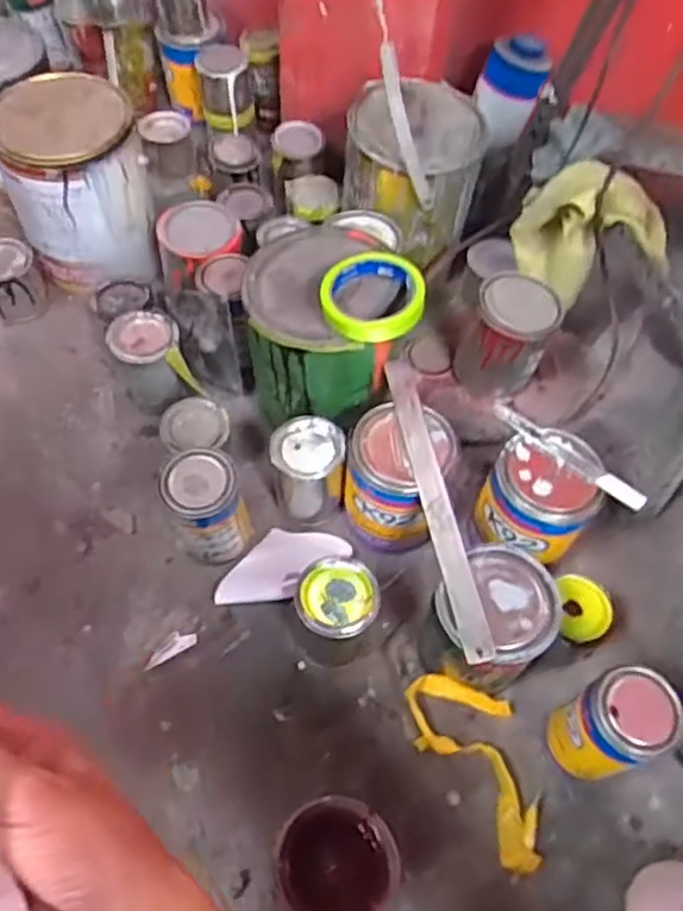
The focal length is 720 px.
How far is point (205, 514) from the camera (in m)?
0.679
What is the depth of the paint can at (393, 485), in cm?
73.5
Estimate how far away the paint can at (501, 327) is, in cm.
84.2
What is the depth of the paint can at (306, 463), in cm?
76.6
